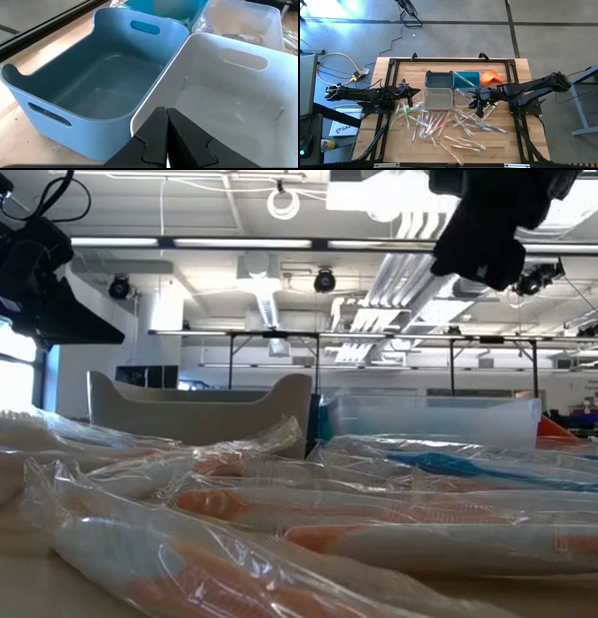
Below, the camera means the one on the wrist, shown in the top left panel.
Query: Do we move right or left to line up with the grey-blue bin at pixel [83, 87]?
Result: Left.
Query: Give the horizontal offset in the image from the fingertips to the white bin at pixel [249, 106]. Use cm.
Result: Right by 12.9 centimetres.
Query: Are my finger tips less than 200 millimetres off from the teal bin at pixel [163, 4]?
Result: Nope.
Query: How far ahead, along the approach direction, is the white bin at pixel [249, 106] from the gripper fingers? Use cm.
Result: 17.9 centimetres.
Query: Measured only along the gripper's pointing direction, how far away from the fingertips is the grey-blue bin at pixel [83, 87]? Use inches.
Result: 7.7 inches.
